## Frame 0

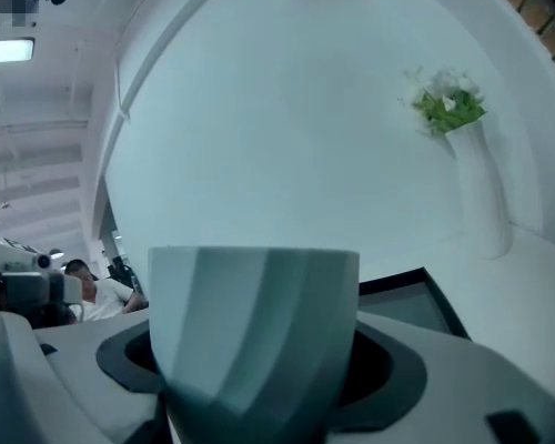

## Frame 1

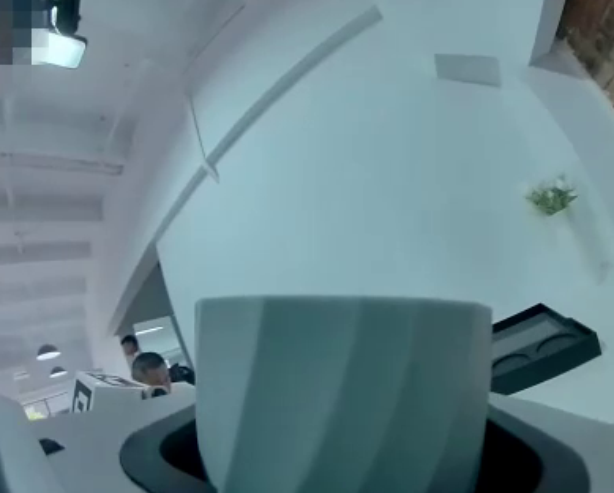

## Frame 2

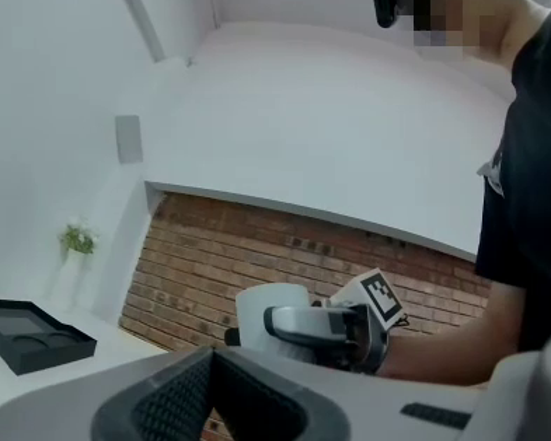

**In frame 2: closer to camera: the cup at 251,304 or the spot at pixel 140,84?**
The cup at 251,304.

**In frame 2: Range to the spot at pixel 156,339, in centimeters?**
Approx. 72.3 centimeters.

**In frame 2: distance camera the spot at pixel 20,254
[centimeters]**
Approx. 36.2 centimeters.

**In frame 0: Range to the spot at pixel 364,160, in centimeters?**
Approx. 37.3 centimeters.

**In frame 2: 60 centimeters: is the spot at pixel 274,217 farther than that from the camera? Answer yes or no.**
Yes.

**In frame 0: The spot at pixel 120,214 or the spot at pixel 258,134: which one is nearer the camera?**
The spot at pixel 258,134.

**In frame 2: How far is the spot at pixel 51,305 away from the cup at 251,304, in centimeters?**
Approx. 79.8 centimeters.

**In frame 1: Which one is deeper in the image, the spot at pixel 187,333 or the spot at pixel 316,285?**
The spot at pixel 187,333.

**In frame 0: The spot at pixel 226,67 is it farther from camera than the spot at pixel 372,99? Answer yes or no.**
Yes.

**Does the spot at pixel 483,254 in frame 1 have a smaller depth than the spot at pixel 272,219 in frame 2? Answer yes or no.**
Yes.

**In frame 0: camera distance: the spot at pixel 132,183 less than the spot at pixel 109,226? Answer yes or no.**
Yes.

